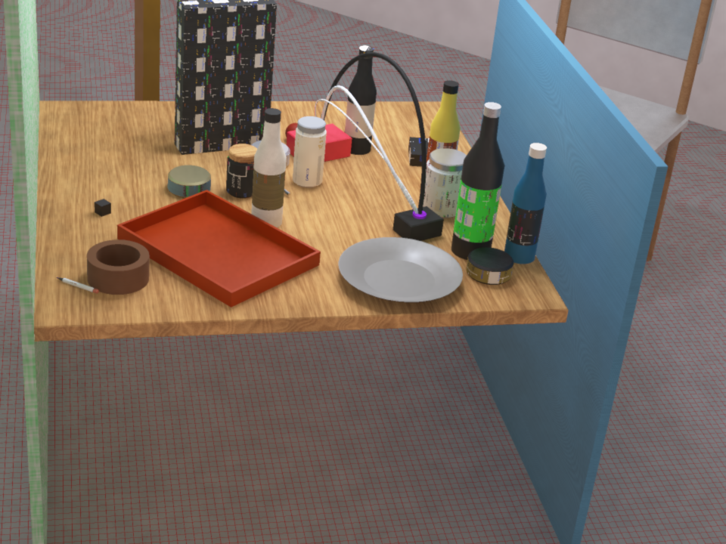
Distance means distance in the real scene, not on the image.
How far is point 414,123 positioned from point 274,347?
67.1 cm

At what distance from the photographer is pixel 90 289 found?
2.260 metres

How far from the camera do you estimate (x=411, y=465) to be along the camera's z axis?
289.2 centimetres

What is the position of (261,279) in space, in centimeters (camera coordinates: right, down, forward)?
(-17.8, 1.4, 229.3)

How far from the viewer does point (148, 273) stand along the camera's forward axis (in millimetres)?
2298

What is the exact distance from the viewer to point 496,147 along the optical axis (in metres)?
2.379

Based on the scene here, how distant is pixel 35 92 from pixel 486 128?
2.962 ft

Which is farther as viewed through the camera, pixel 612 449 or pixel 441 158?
pixel 612 449

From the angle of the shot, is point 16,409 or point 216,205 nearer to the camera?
point 216,205

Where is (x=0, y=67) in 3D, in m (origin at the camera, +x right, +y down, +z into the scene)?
(-1.255, -0.708, 4.546)

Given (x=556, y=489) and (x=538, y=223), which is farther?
(x=556, y=489)

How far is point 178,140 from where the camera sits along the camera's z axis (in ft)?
9.030

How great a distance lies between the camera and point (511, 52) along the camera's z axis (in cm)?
293.9

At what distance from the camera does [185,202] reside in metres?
2.518

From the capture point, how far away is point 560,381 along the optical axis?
106.13 inches

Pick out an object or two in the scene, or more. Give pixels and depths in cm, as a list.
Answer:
- pen (79, 285): 226.7 cm

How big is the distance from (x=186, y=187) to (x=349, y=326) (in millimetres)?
502

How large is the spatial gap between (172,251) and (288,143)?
19.43 inches
